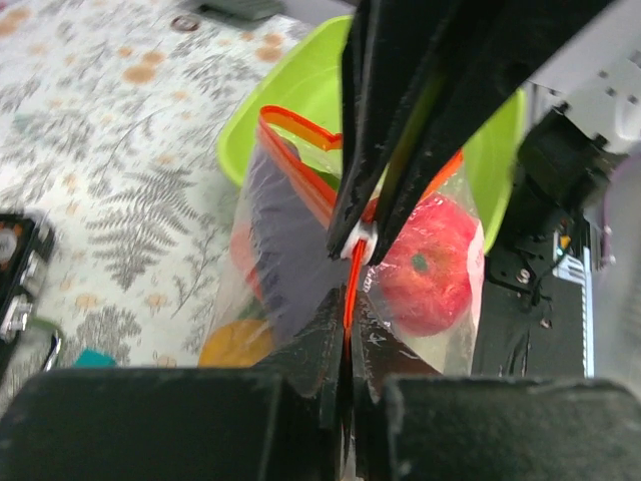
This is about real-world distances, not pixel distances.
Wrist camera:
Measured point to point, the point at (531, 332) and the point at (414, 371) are 392 mm apart.
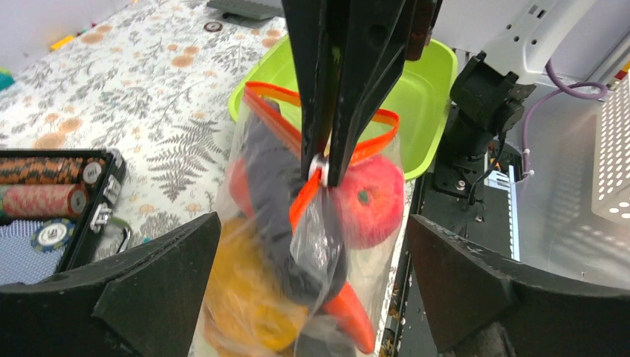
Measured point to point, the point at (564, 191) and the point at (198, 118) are 573 mm apart.
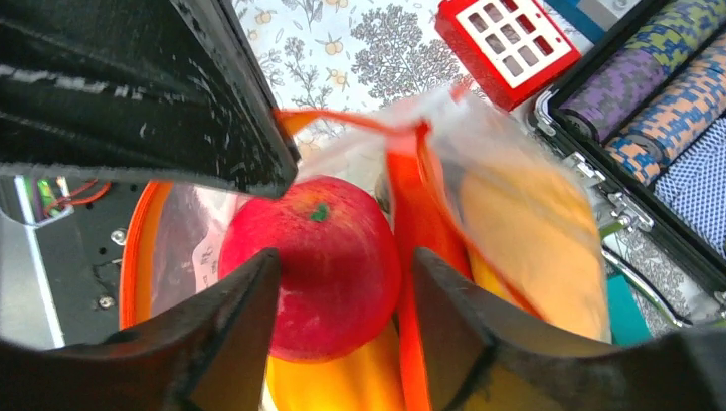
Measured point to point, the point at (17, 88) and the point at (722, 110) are 400 mm apart.
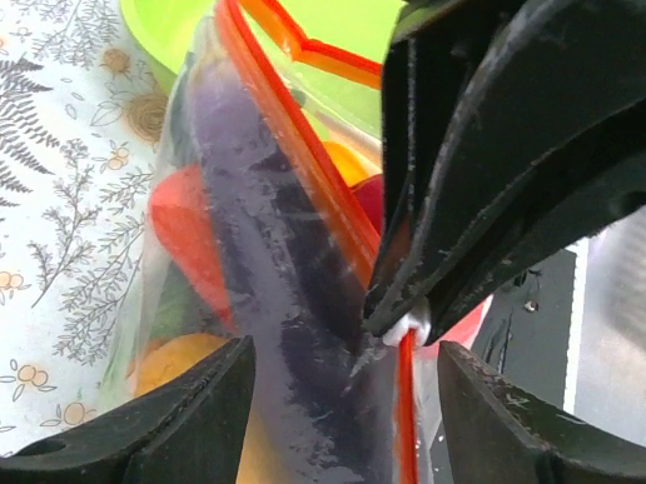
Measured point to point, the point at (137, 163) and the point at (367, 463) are 301 mm apart.
